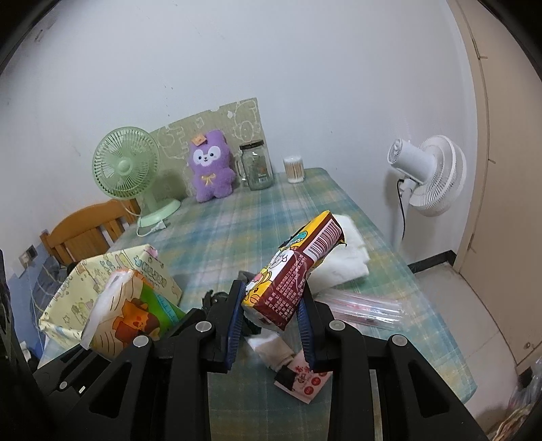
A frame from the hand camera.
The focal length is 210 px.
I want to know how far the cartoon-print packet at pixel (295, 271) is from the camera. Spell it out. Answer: ten centimetres
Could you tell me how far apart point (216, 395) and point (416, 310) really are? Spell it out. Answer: twenty-four centimetres
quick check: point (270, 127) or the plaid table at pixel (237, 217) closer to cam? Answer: the plaid table at pixel (237, 217)
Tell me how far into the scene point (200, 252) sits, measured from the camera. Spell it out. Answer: thirty-nine centimetres
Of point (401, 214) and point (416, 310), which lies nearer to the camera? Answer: point (416, 310)
